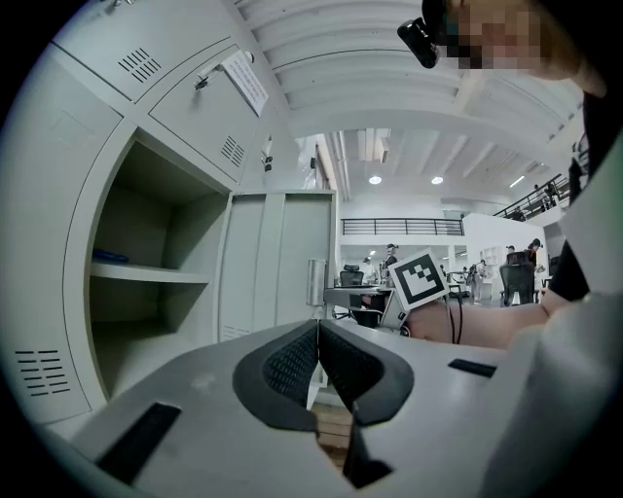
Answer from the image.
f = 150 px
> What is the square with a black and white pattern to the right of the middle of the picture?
It is a printed square visual marker, like those used for tracking.
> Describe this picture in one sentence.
A fisheye view over a gripper shows an open grey metal locker with shelves on the left, and a person's arm and a large white room with people in the background on the right.
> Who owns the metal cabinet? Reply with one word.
Unknown
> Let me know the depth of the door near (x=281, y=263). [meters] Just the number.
0.30
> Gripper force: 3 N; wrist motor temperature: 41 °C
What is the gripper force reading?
The gripper force reading is 3 N.
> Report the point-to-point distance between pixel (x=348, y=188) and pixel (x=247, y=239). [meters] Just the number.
6.56
